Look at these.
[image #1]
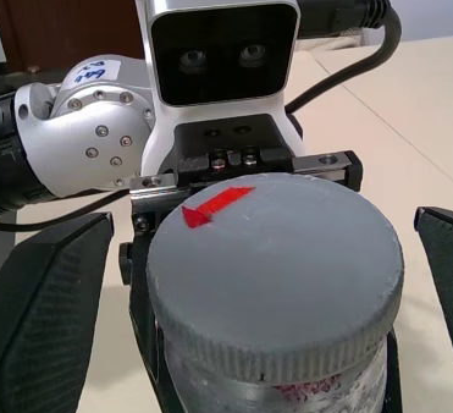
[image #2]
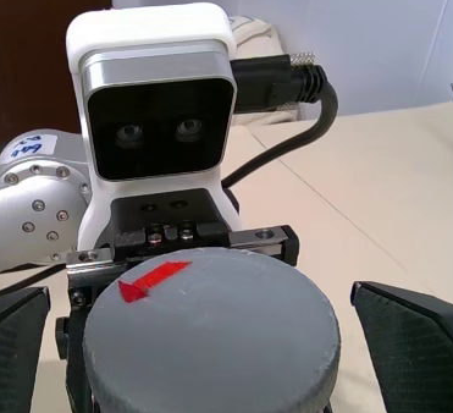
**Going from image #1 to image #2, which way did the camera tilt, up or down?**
up

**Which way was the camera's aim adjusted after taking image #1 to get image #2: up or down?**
up

